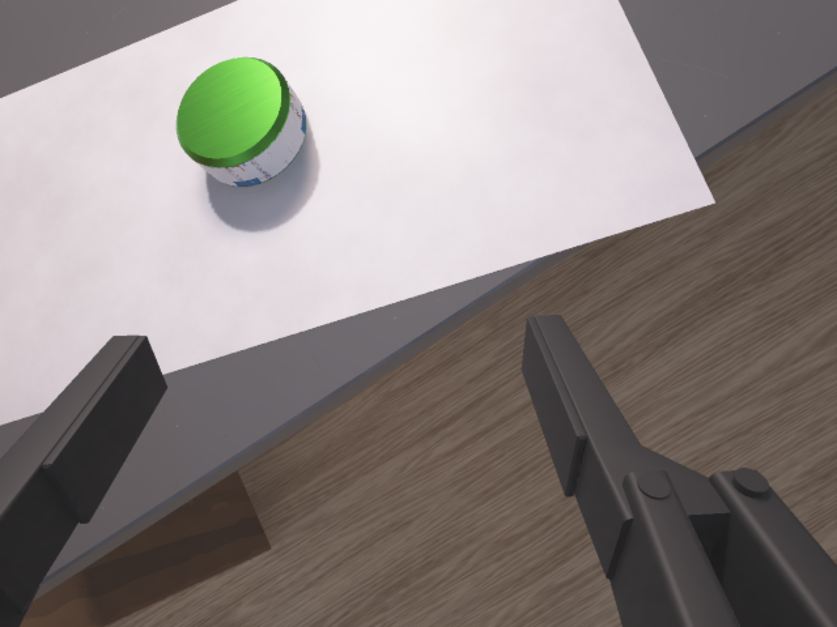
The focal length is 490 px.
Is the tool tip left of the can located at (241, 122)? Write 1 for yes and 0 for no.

0

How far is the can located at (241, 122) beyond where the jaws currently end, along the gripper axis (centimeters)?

Around 24.5 cm to go.

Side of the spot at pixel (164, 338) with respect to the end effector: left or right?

Left, as far as I can tell.

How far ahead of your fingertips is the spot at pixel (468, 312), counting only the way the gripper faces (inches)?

Looks like 6.3 in.

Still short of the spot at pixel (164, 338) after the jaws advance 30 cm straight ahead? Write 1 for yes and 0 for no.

0

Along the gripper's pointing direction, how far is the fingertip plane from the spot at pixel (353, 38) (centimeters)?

Roughly 32.0 cm ahead of the tips.

